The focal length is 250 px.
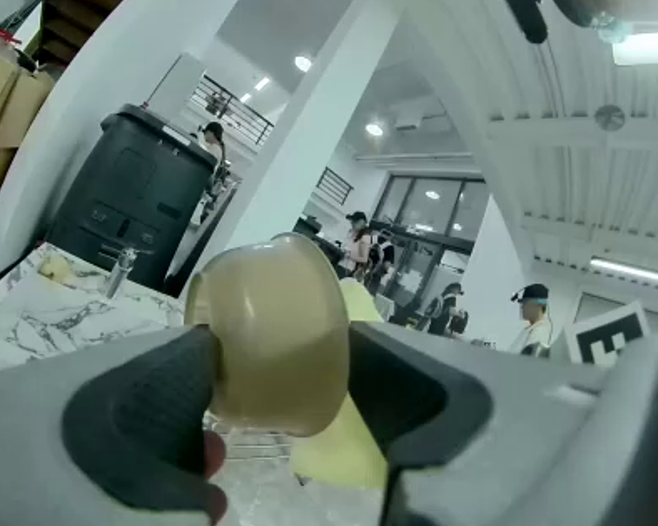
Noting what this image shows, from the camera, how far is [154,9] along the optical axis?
55.9cm

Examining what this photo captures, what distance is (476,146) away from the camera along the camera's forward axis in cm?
212.3

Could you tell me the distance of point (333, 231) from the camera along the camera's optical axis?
6.91 m

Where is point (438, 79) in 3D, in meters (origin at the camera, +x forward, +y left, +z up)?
(1.524, -0.881, 1.303)

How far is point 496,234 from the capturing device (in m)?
5.17

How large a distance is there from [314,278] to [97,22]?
2900 millimetres

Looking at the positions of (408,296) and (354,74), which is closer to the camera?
(354,74)

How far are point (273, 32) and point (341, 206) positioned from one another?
4621 millimetres

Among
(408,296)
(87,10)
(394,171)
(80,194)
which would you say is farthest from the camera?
(394,171)

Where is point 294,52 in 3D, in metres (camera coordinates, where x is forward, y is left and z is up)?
(3.570, 0.500, 3.837)

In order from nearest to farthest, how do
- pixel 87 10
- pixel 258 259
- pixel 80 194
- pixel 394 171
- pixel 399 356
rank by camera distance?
pixel 399 356
pixel 258 259
pixel 80 194
pixel 87 10
pixel 394 171

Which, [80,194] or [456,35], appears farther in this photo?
[456,35]

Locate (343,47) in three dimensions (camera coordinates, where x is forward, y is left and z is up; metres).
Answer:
(0.834, -0.099, 0.903)

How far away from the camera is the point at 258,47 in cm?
350.1

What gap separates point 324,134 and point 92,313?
0.99 meters

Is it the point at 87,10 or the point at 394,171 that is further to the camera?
the point at 394,171

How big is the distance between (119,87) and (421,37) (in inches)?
73.97

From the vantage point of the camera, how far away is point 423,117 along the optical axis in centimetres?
532.1

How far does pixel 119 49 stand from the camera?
0.55 m

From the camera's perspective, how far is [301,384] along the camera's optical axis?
0.10 m

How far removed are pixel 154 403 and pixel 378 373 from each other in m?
0.07

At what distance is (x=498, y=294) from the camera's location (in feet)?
15.89

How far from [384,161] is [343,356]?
7.63 meters
